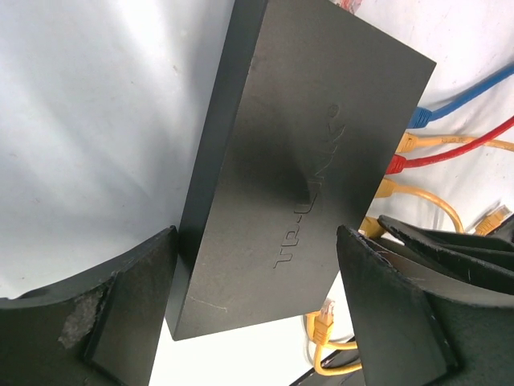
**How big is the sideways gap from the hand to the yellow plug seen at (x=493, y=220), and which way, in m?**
0.253m right.

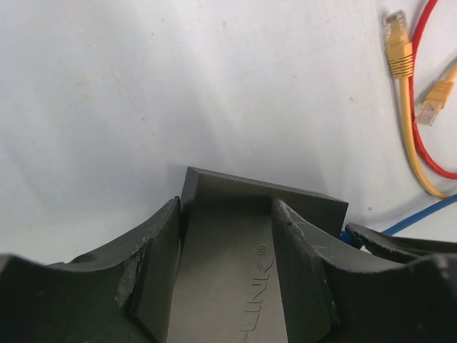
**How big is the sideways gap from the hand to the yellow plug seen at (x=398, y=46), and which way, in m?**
0.116m right.

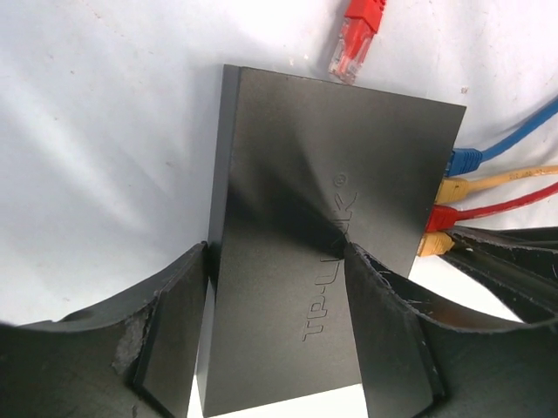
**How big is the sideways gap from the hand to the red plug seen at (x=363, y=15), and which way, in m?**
0.032m right.

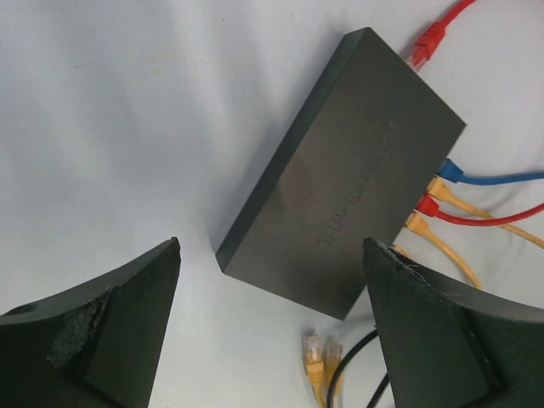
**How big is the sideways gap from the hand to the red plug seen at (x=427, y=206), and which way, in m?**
0.114m right.

